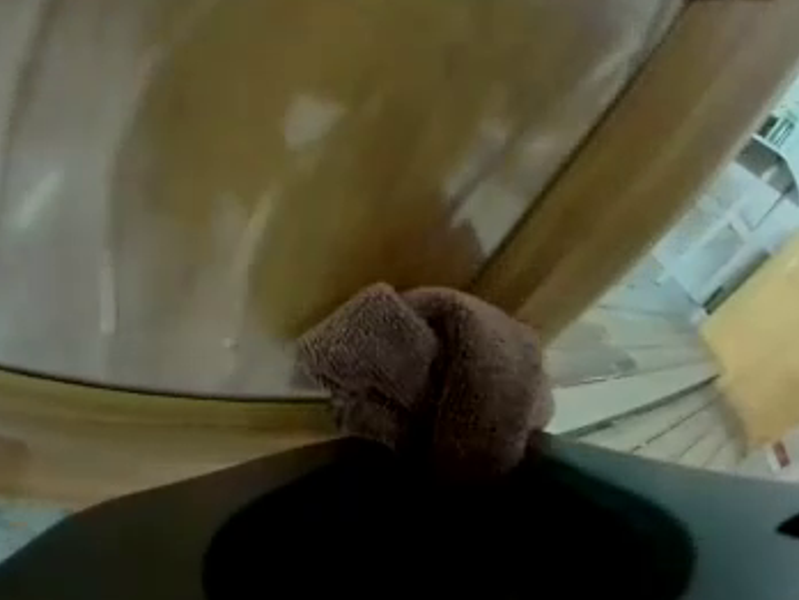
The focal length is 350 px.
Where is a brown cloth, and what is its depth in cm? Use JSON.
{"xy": [439, 375], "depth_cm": 8.2}
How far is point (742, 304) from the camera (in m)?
1.50
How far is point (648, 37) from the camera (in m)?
0.06
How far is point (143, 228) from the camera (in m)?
0.06
